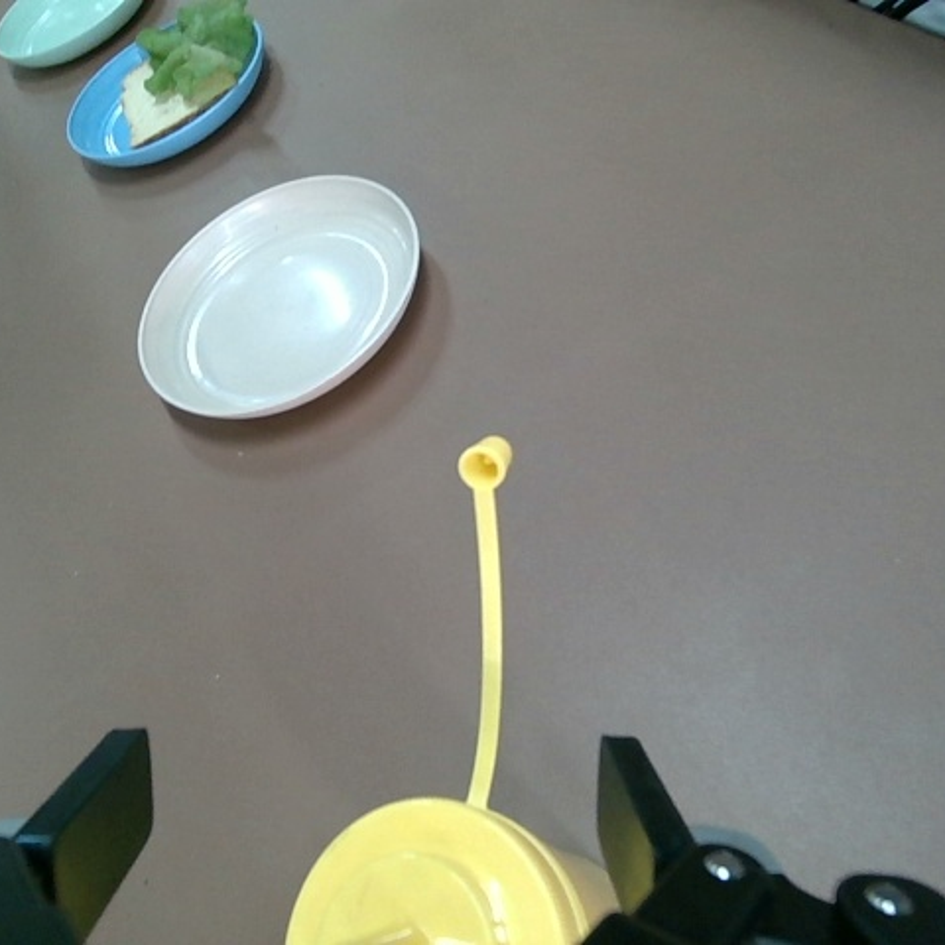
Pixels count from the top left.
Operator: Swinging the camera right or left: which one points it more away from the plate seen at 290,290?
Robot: right
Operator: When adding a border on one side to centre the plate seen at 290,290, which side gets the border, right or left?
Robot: left
